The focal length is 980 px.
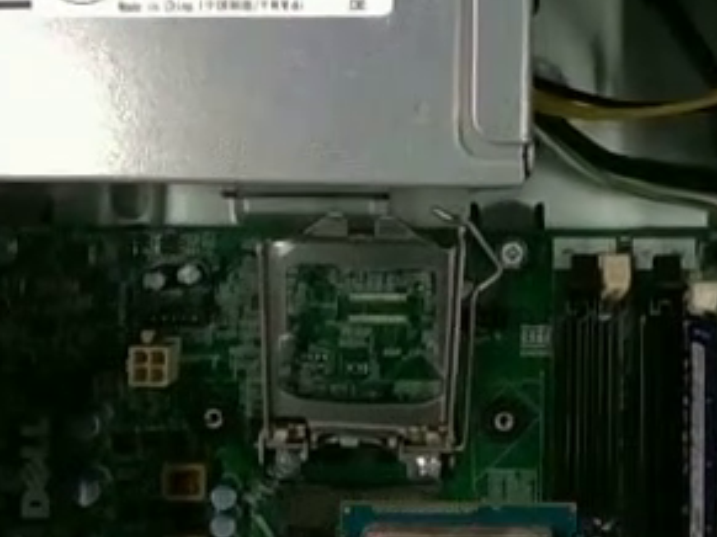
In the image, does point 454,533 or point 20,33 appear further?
point 454,533

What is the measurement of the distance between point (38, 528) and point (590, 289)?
6.12 inches

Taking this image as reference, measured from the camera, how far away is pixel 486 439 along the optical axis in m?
0.255

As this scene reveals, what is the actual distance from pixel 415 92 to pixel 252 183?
2.2 cm

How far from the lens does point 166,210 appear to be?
25.9cm

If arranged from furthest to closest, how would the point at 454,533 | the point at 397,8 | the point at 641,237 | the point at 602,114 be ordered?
1. the point at 641,237
2. the point at 602,114
3. the point at 454,533
4. the point at 397,8

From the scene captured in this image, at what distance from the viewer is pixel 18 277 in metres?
0.259

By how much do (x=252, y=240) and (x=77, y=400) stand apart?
61mm

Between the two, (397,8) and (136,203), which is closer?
(397,8)

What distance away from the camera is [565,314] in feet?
0.823

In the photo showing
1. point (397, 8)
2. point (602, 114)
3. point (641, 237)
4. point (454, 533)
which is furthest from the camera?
point (641, 237)

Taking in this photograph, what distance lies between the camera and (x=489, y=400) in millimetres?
255

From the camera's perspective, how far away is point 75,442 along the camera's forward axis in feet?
0.853

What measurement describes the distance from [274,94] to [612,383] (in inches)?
6.49

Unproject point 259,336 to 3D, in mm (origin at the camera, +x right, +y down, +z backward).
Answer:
(-25, 17, -254)

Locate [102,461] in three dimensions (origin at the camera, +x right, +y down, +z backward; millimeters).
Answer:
(-66, 50, -260)

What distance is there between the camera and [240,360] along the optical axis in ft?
0.842

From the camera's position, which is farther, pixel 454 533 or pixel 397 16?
pixel 454 533

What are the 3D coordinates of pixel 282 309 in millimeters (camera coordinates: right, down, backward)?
(-20, 10, -255)

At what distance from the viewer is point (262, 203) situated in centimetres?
25.7

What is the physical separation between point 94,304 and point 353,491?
82mm

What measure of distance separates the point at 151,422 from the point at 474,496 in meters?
0.086

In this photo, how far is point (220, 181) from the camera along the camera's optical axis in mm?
113
